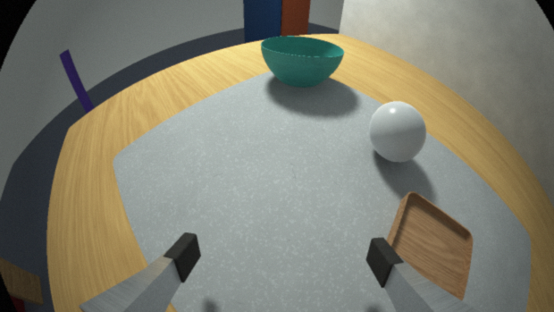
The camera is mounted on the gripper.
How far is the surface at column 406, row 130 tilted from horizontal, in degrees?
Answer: 50
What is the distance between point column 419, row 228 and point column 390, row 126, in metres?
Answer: 0.10
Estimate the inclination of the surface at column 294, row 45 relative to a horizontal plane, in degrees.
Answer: 75
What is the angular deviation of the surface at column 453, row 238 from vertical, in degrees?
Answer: 90
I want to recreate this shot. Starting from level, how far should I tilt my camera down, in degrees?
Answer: 48
